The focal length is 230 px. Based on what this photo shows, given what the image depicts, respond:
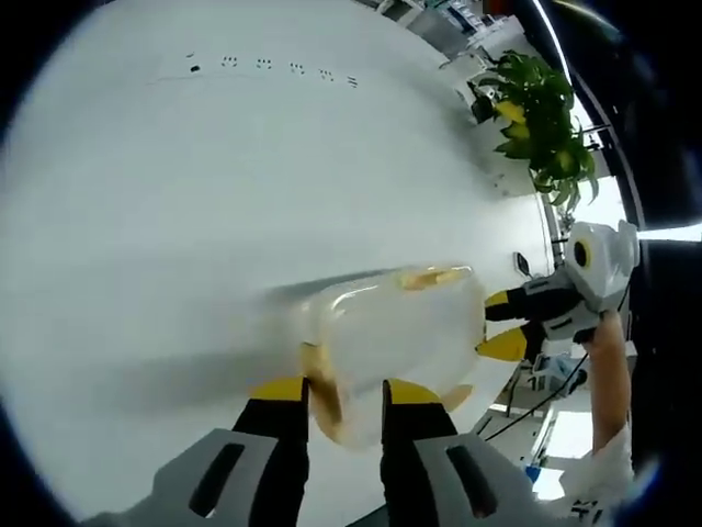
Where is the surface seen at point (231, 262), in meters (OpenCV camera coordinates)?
(-0.085, -0.007, 0.156)

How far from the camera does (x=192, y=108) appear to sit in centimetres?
13.7

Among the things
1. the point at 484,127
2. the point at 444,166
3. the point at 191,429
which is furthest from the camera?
the point at 484,127

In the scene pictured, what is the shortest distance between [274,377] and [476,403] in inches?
14.82

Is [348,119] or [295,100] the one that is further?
[348,119]

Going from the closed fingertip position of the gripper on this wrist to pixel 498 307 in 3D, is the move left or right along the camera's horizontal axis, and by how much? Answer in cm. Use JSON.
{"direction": "right", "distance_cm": 16.0}

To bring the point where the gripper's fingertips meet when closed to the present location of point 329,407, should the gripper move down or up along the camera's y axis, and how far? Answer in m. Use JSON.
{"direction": "down", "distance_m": 0.021}

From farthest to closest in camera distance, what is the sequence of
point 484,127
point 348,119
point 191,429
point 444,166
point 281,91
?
point 484,127 > point 444,166 > point 348,119 > point 281,91 > point 191,429

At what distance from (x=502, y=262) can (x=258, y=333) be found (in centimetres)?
49.4

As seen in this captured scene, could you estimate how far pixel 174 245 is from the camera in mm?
132

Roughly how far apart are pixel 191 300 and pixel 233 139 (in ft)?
0.449

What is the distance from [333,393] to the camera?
10.3cm

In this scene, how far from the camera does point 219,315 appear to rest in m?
0.147

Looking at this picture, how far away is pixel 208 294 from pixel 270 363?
0.070m

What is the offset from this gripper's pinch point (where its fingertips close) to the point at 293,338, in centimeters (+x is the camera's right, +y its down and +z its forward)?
(-4.0, 0.2, 5.1)

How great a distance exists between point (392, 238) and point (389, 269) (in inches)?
1.32

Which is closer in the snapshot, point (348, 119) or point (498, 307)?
point (498, 307)

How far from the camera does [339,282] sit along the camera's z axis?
203mm

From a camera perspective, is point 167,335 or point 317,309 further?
point 317,309

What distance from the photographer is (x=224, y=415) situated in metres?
0.135

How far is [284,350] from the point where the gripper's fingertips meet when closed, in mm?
67

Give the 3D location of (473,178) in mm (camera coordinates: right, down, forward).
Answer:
(257, -191, 397)

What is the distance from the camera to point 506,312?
0.655 ft

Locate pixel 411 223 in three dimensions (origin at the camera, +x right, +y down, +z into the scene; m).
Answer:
(0.076, -0.058, 0.265)

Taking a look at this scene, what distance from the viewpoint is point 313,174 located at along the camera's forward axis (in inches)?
7.87

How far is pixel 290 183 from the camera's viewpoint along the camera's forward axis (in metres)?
0.187

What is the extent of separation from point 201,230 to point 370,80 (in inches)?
12.83
